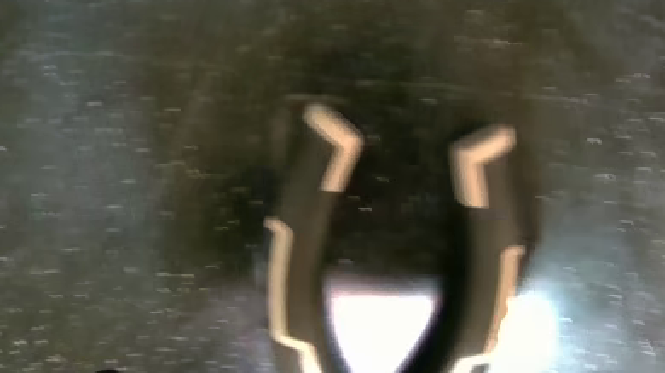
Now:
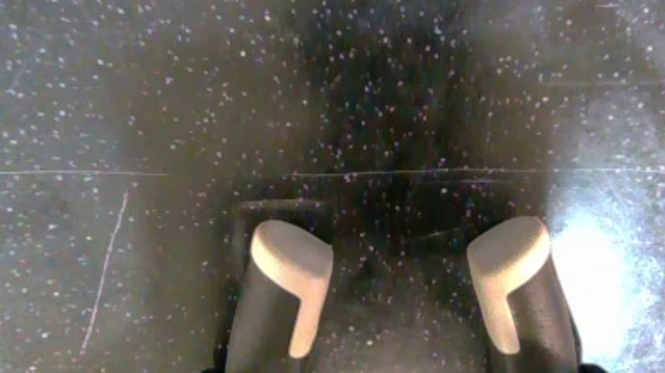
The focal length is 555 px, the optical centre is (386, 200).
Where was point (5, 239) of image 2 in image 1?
[114, 105]
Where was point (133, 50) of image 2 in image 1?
out of view
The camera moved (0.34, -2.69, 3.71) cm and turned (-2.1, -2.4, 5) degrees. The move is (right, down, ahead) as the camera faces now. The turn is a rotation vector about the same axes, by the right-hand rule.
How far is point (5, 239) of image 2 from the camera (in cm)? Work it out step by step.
Match in image 1: (114, 105)
Lens distortion: small
With the camera's turn undone = (114, 105) rotated by (2.1, 2.4, -5) degrees = (133, 109)
Parallax in y = 109 - 239 = -130 px
Pixels from centre = 109 - 200 = -91 px
Depth = (focal length * move down - pixels from centre * move ahead) / parallax = (555 * (-2.69) - (-91) * 3.71) / (-130) = (-1492.95 - (-337.61)) / (-130) = -1155.34 / (-130) = 8.9 cm
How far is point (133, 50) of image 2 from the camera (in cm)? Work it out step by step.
Match in image 1: out of view, so can't triangulate
Depth ≈ 8.1 cm
